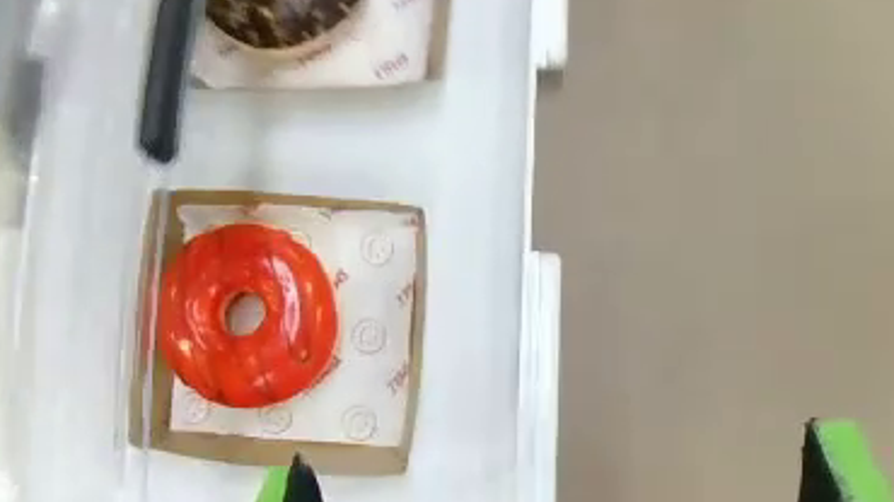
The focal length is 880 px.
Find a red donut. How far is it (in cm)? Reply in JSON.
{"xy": [235, 261], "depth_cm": 40.6}
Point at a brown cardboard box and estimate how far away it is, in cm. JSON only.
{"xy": [155, 377], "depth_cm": 41.3}
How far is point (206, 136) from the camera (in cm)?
44.7
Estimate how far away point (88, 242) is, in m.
0.428
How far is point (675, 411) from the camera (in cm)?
45.5
